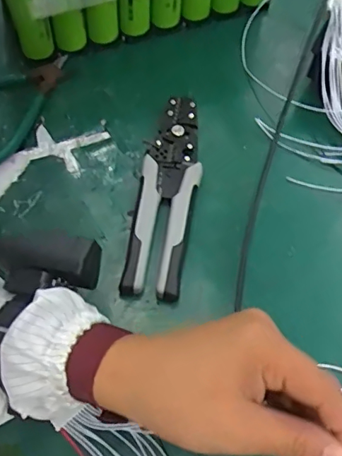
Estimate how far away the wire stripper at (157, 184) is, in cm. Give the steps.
Edge pixels: (177, 96), (138, 296)
True size ≈ 17.4 cm
Apparent size = √((177 − 138)² + (296 − 96)²) = 204 px
Focal length ≈ 520 px
Depth = focal length × true size / apparent size = 520 × 17.4 / 204 = 44.4 cm
